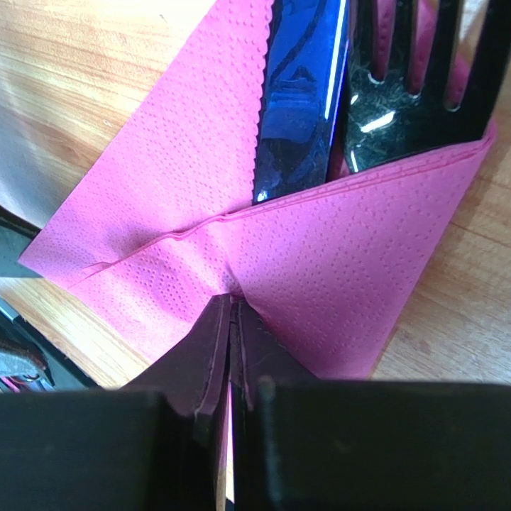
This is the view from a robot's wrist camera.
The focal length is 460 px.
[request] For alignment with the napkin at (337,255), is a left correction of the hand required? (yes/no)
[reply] no
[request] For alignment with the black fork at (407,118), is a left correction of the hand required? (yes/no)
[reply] no
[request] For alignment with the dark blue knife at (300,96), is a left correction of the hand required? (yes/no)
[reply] no
